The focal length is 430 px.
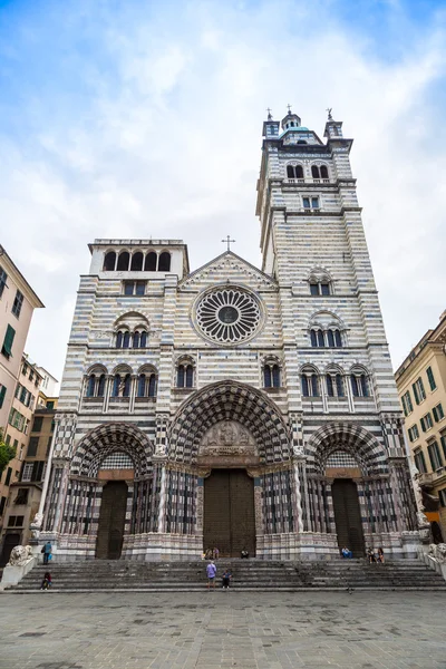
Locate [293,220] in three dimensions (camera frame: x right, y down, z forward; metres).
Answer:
(4.78, -7.72, 28.92)

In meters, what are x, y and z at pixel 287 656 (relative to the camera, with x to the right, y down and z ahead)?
(1.04, 5.20, 6.93)

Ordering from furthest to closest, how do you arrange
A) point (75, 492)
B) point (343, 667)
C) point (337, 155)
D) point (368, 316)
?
point (337, 155)
point (368, 316)
point (75, 492)
point (343, 667)

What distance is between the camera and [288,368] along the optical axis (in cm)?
2312

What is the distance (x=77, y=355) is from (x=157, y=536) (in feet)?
34.3

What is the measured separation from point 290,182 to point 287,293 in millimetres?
9741

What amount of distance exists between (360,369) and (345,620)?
15332 mm

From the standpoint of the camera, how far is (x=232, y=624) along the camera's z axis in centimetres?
939

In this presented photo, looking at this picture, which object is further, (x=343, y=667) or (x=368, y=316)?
(x=368, y=316)

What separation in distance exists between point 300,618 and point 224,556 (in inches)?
457

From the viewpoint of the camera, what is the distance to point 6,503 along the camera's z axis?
90.3ft

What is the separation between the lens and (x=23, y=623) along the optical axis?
31.2ft

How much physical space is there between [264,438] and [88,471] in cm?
910

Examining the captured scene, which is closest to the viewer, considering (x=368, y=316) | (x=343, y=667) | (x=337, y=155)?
(x=343, y=667)

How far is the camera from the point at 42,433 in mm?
31688

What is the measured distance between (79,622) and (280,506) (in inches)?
503

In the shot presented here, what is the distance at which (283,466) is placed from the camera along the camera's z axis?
21.2m

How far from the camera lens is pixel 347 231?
28125 mm

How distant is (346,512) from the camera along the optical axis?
21.3 metres

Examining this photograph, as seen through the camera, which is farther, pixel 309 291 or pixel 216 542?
pixel 309 291

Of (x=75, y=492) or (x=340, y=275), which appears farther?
(x=340, y=275)

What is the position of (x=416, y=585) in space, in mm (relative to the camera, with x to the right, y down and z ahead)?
(7274, 9454, 16109)

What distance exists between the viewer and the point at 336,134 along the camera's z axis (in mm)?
32438
